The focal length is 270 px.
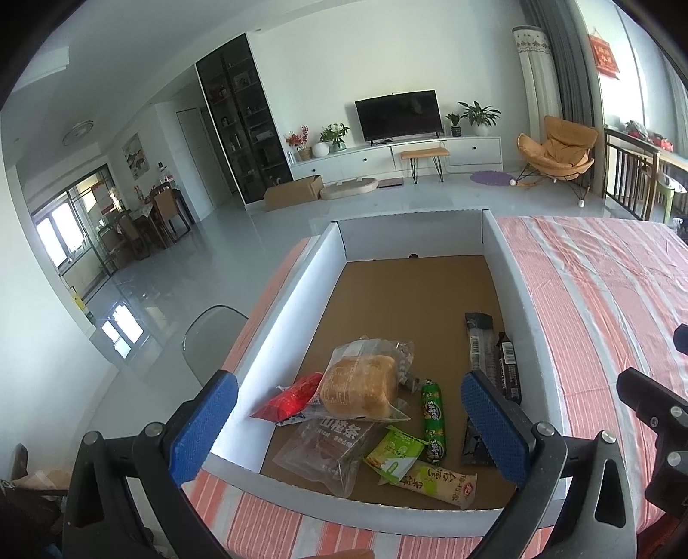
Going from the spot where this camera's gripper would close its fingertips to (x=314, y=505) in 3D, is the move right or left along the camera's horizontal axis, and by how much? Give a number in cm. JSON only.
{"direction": "left", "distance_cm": 2.3}

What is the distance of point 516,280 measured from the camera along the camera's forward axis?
0.279 m

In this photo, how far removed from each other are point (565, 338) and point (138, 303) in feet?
10.756

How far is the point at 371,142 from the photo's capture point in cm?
257.7

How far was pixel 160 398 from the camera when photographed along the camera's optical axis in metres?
1.236

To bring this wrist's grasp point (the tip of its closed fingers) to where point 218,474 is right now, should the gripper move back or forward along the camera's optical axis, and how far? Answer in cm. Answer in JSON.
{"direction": "forward", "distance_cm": 3.9}

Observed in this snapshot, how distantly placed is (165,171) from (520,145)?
15.113ft

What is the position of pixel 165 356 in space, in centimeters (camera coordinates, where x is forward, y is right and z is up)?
(150.5, -127.7, -42.7)

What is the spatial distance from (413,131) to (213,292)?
251.3cm

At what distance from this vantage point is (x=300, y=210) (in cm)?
264.5

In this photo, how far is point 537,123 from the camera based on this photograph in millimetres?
1714

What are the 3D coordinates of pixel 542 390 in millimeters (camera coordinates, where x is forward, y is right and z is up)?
(176, 172, -84)

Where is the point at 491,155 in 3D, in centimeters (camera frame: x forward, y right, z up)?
(218.0, 150.2, 146.5)

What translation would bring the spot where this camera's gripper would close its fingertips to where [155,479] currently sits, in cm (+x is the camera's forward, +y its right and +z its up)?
(-9.1, -4.7, -1.0)

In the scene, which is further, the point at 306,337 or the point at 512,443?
the point at 306,337

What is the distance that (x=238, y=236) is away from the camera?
8.559 feet

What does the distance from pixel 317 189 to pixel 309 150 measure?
0.558 m

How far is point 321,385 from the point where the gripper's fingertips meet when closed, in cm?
14.8

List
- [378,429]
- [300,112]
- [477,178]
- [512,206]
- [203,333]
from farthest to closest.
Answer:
[300,112], [477,178], [512,206], [203,333], [378,429]

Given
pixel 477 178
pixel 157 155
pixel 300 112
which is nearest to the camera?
pixel 477 178

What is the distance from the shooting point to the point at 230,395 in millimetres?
94

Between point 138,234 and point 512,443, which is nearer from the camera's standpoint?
point 512,443

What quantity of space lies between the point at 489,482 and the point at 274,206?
3.069 m

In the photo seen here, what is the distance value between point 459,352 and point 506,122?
2.958 m

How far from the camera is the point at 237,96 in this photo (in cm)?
229.5

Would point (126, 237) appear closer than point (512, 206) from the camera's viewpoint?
No

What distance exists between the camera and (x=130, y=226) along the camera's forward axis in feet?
9.626
